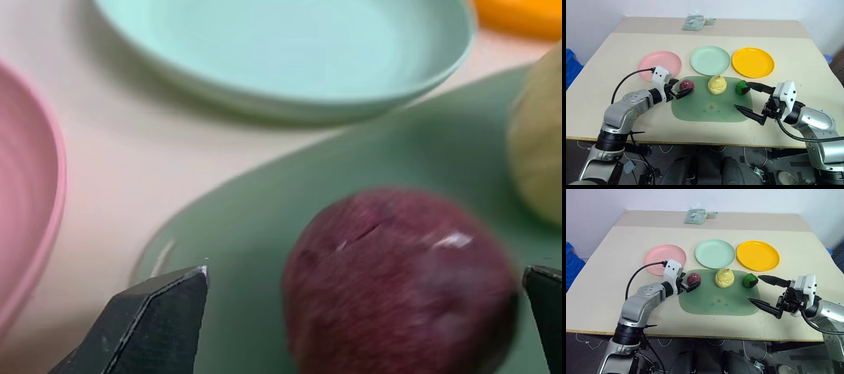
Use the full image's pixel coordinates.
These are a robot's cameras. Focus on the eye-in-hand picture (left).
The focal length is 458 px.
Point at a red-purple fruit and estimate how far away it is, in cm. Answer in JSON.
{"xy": [401, 303], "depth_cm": 8.8}
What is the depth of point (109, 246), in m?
0.15
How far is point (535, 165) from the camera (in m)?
0.16
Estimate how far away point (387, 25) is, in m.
0.26
